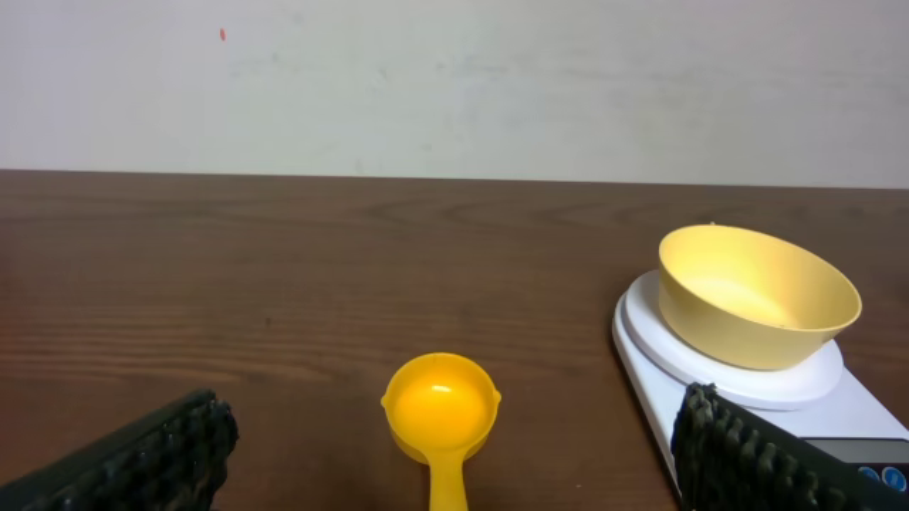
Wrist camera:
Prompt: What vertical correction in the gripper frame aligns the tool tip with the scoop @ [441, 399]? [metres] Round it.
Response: 0.14 metres down

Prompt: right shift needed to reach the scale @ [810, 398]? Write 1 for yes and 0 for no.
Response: 1

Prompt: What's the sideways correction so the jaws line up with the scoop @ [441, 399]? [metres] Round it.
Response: 0.01 metres to the left

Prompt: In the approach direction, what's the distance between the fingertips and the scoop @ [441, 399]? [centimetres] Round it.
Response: Roughly 15 centimetres

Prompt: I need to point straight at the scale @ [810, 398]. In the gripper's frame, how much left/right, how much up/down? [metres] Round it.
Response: 0.21 metres to the right and 0.12 metres down

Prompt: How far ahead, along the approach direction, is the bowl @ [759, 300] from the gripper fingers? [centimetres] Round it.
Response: Roughly 22 centimetres

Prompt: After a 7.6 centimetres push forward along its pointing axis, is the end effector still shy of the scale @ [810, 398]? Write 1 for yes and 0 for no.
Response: 1

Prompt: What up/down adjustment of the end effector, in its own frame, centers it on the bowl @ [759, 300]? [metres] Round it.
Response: 0.10 metres down

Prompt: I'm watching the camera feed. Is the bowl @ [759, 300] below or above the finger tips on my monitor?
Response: Above

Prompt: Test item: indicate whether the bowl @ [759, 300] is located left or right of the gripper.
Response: Right

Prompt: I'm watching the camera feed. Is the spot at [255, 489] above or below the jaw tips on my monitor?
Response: Below

